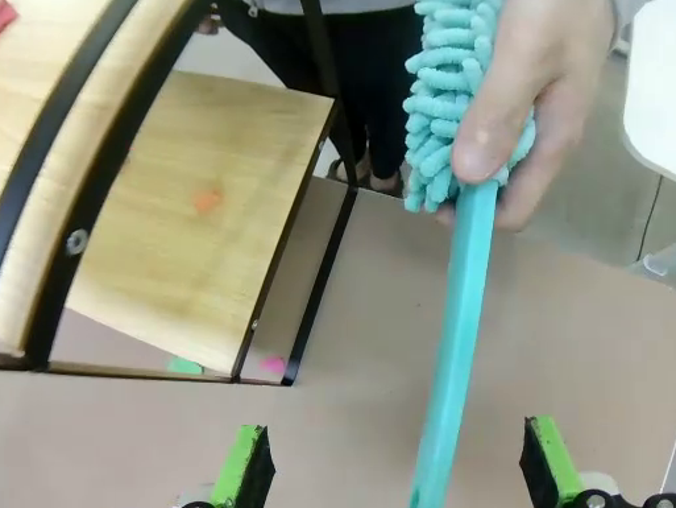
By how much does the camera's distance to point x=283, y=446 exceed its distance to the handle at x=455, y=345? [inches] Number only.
9.8
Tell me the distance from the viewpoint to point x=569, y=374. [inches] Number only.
16.0
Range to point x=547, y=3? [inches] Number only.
6.3
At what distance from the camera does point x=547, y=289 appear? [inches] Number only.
16.9
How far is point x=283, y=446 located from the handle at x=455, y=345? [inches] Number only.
12.0
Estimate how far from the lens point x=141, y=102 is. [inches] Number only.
5.3
